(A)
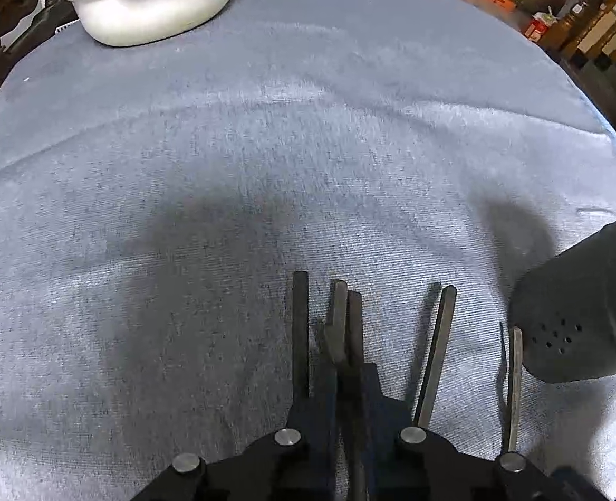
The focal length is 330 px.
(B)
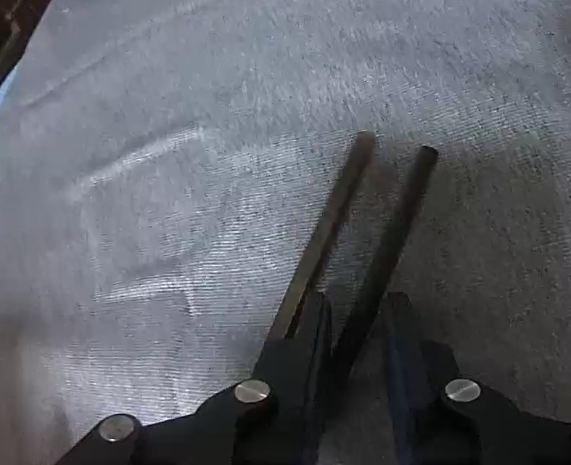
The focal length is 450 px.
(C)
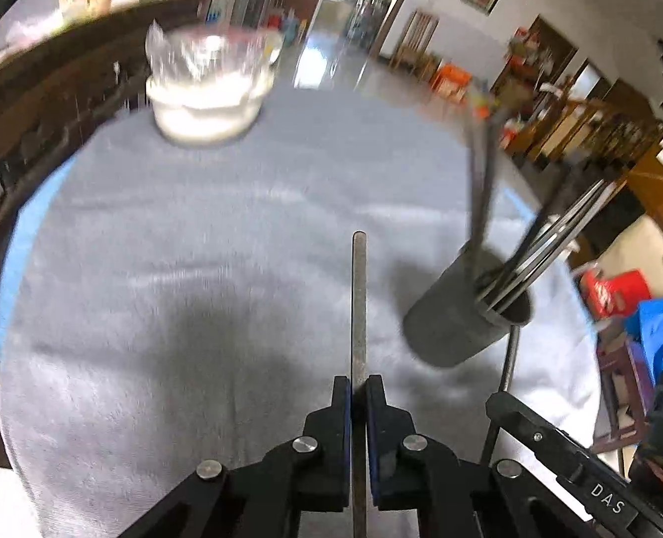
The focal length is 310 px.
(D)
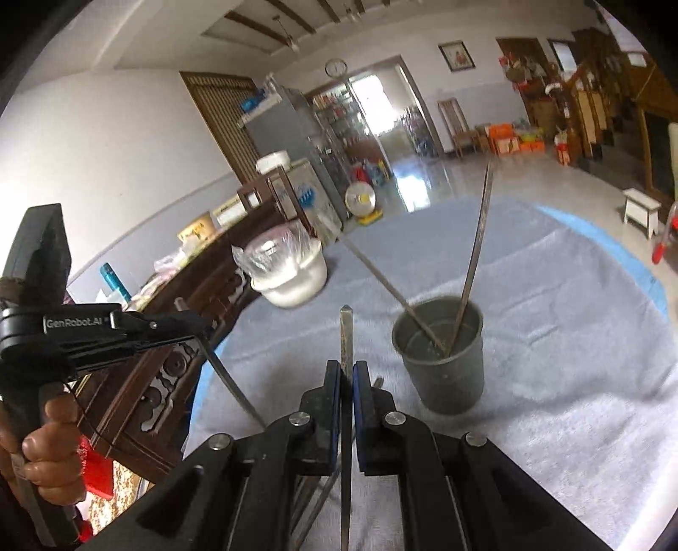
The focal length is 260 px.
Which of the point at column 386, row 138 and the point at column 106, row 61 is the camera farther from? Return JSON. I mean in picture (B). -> {"result": "point at column 106, row 61"}
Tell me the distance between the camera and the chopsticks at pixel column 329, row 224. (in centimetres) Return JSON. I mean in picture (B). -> {"result_cm": 14.6}
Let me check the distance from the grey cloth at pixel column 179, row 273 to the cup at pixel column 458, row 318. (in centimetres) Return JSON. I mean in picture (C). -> {"result_cm": 24.4}
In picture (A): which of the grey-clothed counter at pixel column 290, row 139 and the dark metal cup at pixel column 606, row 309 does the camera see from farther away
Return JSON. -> {"result": "grey-clothed counter"}
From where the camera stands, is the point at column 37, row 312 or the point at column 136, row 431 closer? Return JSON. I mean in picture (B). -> {"result": "point at column 136, row 431"}
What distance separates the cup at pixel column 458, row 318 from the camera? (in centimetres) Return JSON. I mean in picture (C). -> {"result_cm": 22.6}
